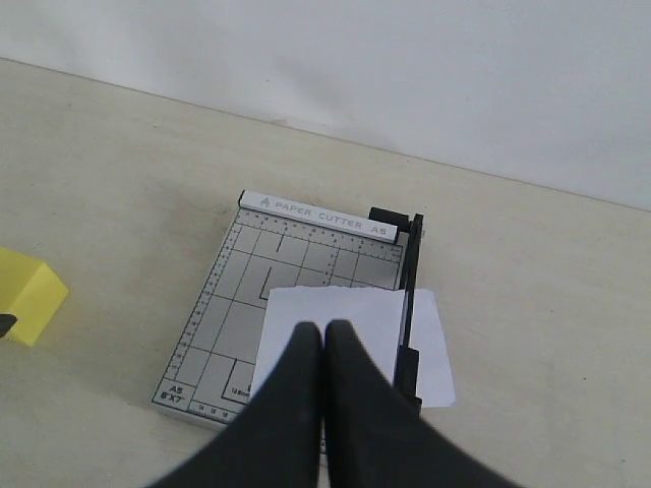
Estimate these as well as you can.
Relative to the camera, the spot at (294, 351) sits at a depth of 3.9 inches.
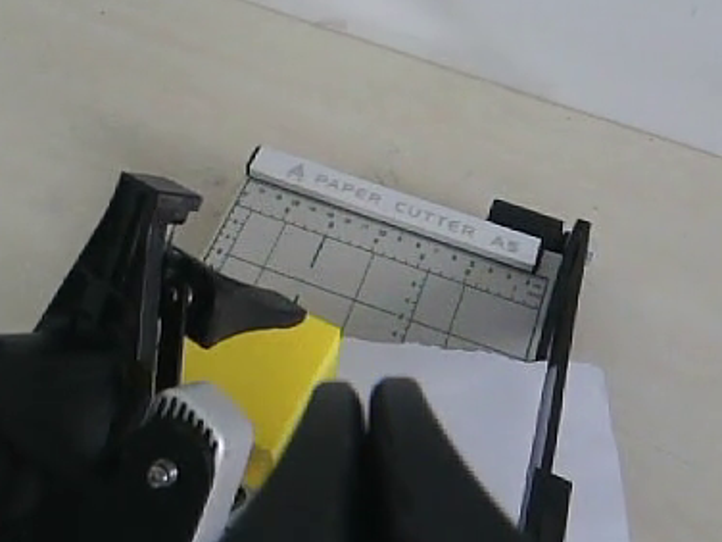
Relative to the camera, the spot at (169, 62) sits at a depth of 24.0 inches.
